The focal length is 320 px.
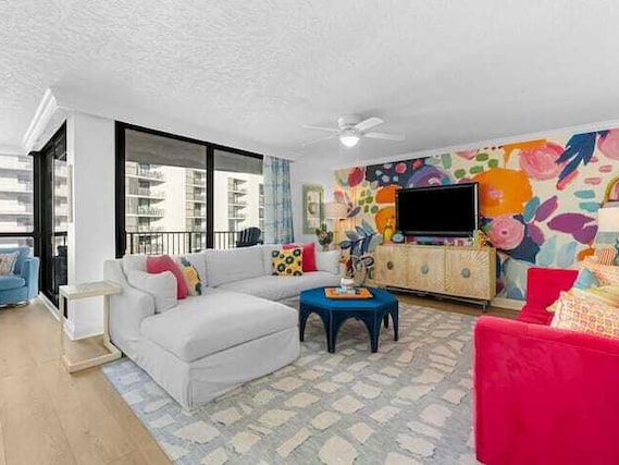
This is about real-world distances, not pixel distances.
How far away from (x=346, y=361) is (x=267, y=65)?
2352mm

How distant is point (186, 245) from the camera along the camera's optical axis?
5.19 meters

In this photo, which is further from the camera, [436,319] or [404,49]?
[436,319]

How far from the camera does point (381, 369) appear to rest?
2.47 m

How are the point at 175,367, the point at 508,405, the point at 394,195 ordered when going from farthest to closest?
the point at 394,195 → the point at 175,367 → the point at 508,405

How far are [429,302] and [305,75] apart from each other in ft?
11.4

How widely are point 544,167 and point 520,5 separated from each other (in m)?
2.94

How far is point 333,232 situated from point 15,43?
4.84 meters

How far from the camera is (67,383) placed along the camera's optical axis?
229 cm

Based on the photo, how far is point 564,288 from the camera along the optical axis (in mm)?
2607

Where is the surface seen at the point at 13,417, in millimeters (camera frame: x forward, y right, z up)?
(1910, -1743, -1089)

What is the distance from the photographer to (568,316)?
1.37 m

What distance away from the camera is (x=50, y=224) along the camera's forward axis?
14.7 ft

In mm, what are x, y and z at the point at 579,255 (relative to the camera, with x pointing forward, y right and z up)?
(3764, 3181, -268)

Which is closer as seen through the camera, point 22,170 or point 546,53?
point 546,53

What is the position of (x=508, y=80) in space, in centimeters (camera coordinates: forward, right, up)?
(256, 159, 122)

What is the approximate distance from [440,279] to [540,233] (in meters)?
1.33

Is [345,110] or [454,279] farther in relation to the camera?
[454,279]

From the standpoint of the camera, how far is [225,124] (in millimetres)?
3766

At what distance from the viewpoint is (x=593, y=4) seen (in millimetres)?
1678

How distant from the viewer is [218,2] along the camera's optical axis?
167cm

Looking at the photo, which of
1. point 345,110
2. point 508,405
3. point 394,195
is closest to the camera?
point 508,405

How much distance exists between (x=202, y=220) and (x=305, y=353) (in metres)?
2.42
